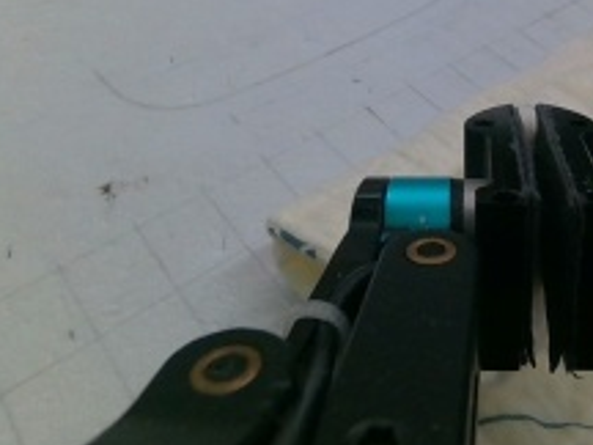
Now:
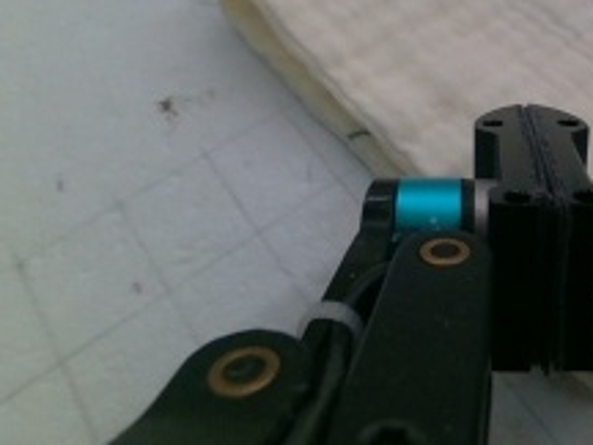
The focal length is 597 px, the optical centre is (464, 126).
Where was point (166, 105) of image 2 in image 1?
[106, 189]
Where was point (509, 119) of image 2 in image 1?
on the gripper
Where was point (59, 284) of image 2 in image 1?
[3, 333]
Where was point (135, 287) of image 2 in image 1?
[70, 334]
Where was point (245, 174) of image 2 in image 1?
[170, 243]
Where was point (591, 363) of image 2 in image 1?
on the gripper
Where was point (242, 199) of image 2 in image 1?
[166, 263]
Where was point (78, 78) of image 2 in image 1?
[31, 166]
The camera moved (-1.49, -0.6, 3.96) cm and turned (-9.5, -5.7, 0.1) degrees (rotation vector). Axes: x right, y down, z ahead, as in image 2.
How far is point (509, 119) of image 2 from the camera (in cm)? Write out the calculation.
Same point in image 1: it moves with the camera, so can't triangulate
Depth ≈ 10.0 cm
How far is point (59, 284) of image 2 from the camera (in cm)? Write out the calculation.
Same point in image 1: (3, 333)
Lens distortion: too large to triangulate
Depth ≈ 11.1 cm
